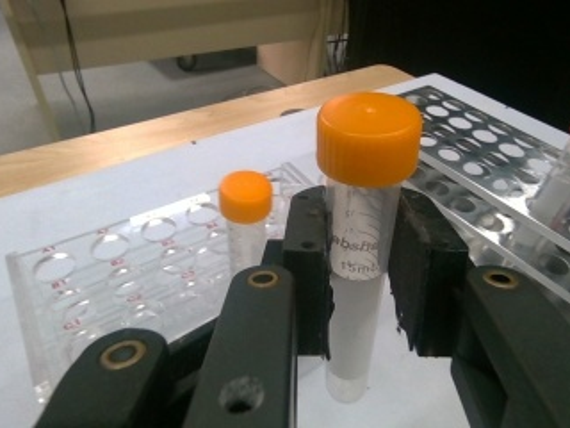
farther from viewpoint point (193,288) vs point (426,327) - point (193,288)
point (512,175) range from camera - 0.248 meters
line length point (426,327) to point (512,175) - 0.220 meters
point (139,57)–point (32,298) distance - 1.509 meters
